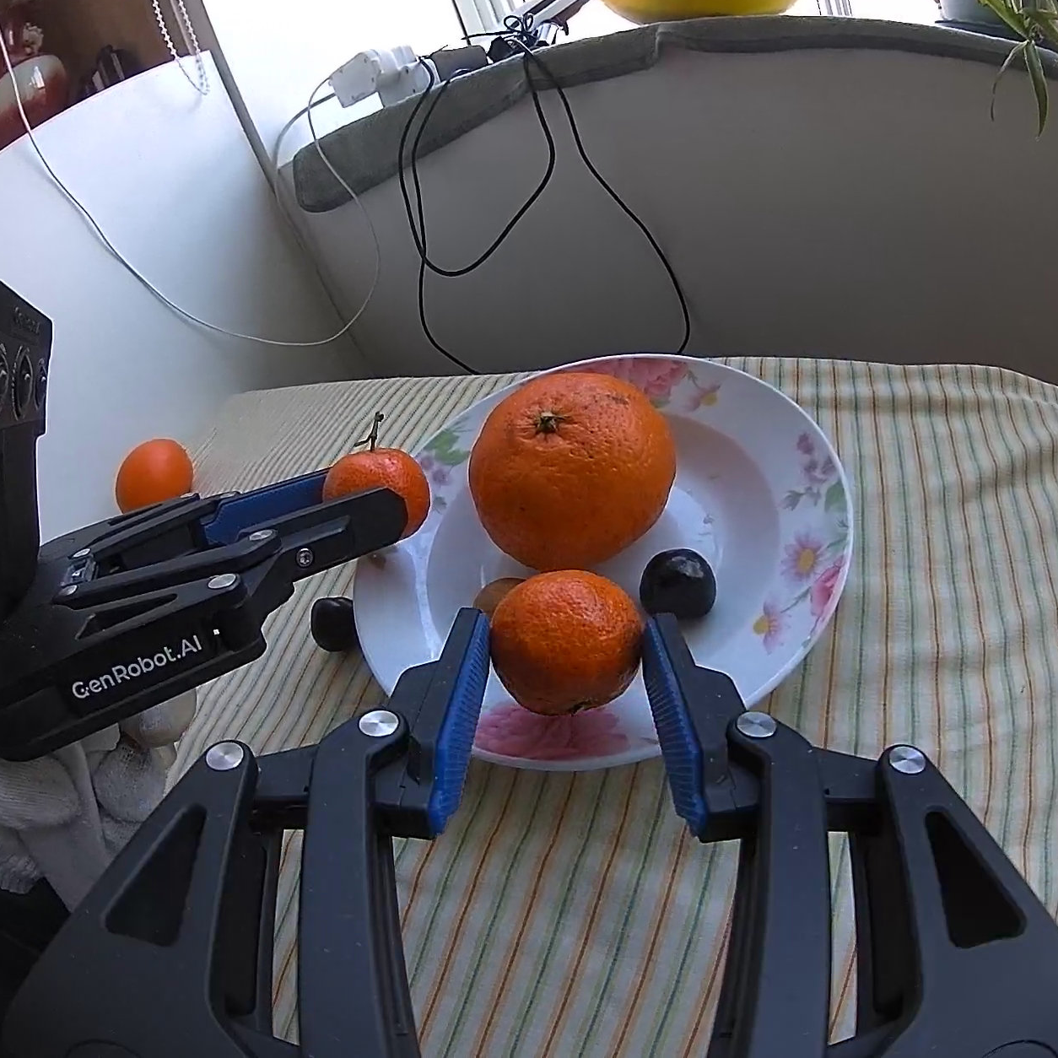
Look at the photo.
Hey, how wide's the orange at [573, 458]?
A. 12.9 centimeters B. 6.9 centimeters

B.

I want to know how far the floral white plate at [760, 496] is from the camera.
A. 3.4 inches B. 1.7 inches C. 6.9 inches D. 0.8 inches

C.

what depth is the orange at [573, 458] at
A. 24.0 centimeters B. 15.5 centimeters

B.

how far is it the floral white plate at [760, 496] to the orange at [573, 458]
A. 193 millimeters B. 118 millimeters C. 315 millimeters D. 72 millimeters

D.

